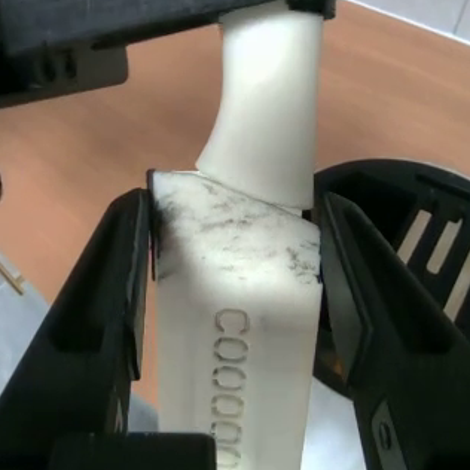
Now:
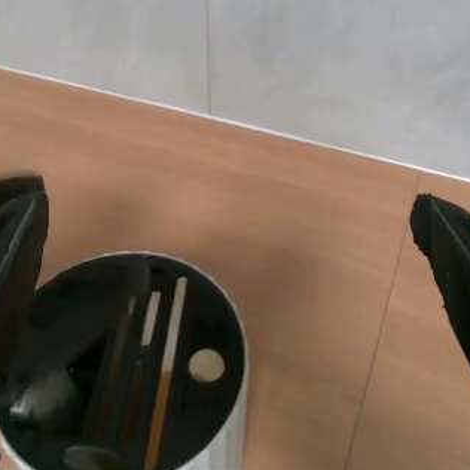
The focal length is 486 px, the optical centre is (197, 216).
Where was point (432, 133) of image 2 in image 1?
out of view
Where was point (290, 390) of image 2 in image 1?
out of view
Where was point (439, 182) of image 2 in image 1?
out of view
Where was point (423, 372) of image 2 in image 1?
out of view
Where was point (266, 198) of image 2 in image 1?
out of view
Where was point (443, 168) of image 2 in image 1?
out of view
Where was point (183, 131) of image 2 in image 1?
[417, 50]
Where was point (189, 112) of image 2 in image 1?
[426, 28]
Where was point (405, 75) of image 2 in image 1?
out of view
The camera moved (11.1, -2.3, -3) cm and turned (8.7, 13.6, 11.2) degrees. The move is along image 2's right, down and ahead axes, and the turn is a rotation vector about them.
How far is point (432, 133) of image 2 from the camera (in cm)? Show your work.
In image 1: out of view, so can't triangulate
Estimated depth ~ 58.3 cm
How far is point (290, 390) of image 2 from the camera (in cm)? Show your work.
In image 1: out of view, so can't triangulate
Estimated depth ~ 44.8 cm
